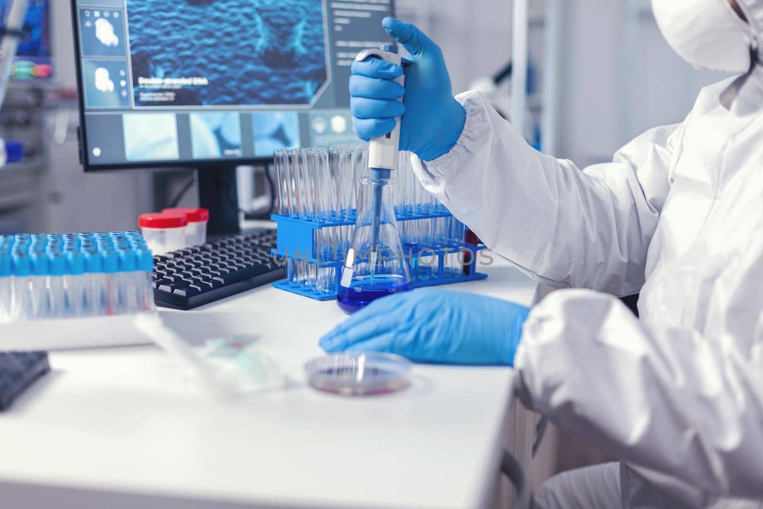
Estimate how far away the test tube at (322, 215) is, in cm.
105.8
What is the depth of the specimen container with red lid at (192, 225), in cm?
133.9
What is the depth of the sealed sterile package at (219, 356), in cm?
65.8
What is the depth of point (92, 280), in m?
0.755
